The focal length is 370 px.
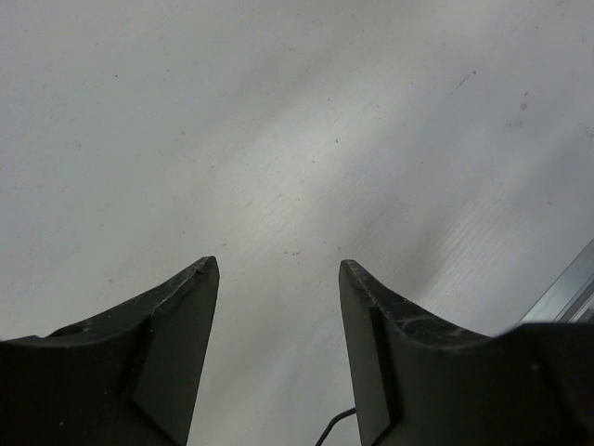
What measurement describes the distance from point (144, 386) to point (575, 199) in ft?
1.076

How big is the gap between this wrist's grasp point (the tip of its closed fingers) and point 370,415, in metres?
0.070

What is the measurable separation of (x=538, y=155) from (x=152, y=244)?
31.4cm

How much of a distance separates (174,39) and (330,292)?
0.823 ft

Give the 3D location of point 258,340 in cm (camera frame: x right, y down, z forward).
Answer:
(-2.4, 8.6, 27.4)

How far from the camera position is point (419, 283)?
27.5 centimetres

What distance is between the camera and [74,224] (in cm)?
29.3

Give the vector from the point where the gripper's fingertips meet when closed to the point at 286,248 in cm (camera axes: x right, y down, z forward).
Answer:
(0.3, 0.0, 13.3)

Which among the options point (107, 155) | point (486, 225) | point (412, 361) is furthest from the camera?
point (107, 155)

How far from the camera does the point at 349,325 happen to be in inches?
4.83

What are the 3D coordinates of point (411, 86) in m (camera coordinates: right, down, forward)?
(0.100, -0.115, 0.298)

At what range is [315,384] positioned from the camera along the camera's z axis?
26.7 cm

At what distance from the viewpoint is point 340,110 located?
29.7 centimetres

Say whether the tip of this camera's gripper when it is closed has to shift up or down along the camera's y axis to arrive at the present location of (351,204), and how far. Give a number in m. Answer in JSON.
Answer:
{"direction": "up", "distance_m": 0.034}

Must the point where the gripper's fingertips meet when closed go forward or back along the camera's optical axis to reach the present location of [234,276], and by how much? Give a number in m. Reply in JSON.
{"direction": "forward", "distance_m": 0.132}

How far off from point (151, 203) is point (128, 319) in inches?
8.81

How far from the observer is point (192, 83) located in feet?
1.004

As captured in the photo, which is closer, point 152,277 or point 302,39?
point 152,277

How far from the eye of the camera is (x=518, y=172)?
0.284 metres

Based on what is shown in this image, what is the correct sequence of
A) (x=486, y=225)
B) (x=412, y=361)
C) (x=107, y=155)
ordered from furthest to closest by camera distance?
(x=107, y=155), (x=486, y=225), (x=412, y=361)

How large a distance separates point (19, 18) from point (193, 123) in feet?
0.624

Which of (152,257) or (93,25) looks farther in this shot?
(93,25)

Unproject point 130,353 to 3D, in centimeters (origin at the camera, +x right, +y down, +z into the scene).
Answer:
(-3.2, 2.6, 7.3)

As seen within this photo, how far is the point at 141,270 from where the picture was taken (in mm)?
285

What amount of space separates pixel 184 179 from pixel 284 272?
0.361 feet

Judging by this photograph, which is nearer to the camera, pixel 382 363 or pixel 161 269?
pixel 382 363

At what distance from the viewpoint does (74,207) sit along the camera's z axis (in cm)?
29.5
